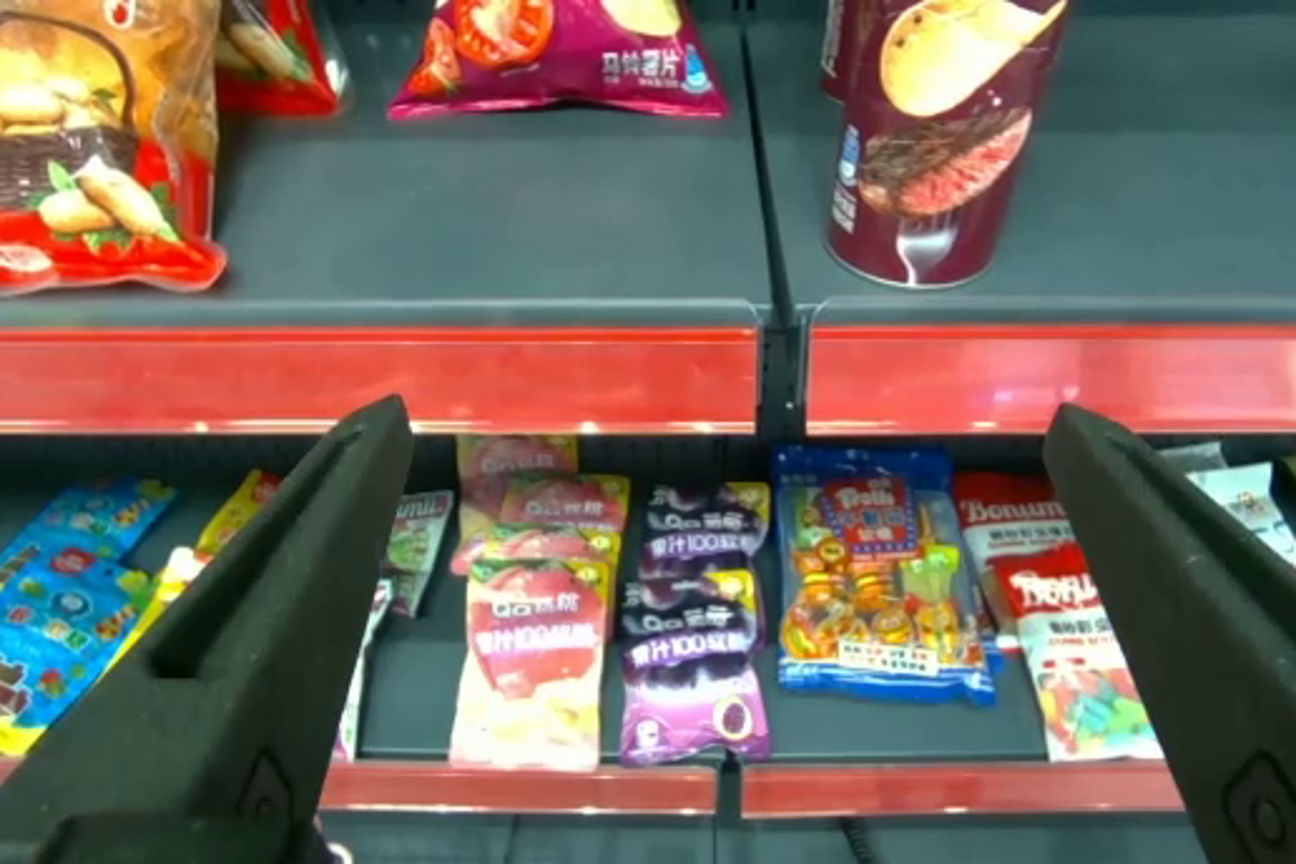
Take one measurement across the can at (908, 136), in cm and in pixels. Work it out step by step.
Actual size ~ 5.9 cm
Endpoints: (842, 131), (1022, 147)
Size in the image = sqrt((1022 - 842)**2 + (147 - 131)**2) = 181 px
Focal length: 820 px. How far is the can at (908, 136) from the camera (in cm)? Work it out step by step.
Depth = focal length * actual size / size in the image = 820 * 5.9 / 181 = 26.7 cm
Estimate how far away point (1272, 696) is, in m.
0.079
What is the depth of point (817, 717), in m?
0.623
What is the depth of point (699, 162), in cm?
37.3
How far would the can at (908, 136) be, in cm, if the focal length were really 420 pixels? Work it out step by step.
Depth = focal length * actual size / size in the image = 420 * 5.9 / 181 = 13.7 cm
